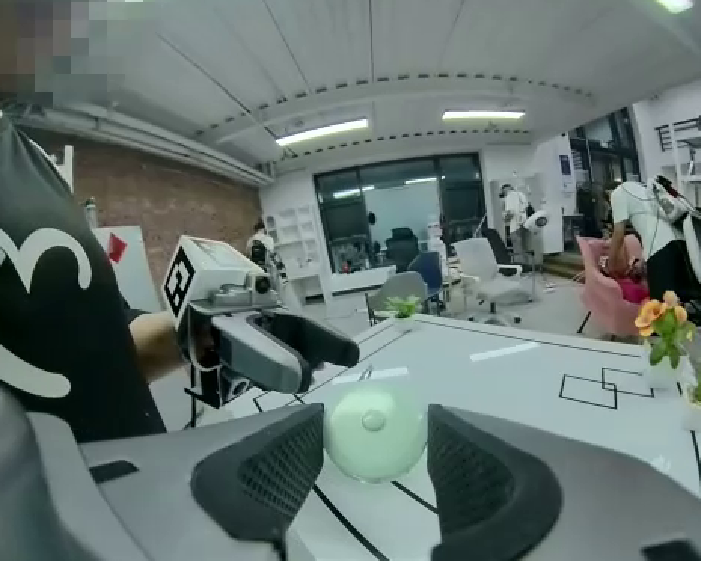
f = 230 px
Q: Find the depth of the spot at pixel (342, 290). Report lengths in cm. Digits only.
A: 486
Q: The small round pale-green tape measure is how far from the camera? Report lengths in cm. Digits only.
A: 10
